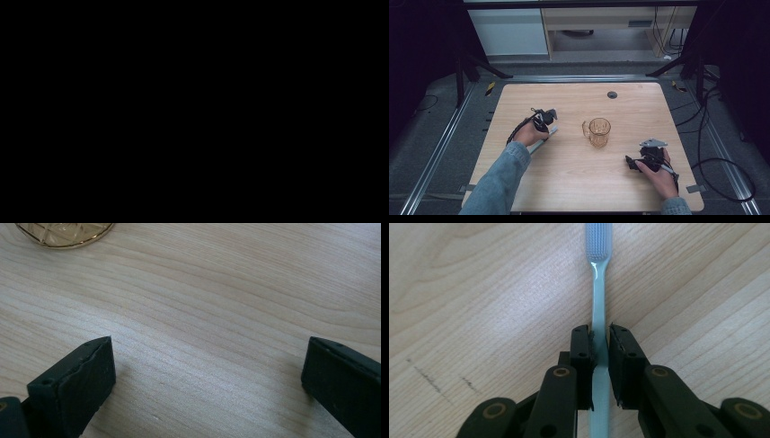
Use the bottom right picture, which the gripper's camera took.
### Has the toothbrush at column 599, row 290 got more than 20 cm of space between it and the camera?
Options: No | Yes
No

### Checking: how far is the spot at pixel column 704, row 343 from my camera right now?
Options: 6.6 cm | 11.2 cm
11.2 cm

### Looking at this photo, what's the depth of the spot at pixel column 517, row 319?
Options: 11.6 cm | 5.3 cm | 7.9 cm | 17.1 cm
11.6 cm

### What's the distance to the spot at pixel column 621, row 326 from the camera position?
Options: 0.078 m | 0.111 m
0.111 m

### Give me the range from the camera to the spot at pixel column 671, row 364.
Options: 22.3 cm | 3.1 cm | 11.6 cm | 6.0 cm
11.6 cm

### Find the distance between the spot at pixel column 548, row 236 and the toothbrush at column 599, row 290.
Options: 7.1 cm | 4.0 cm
4.0 cm

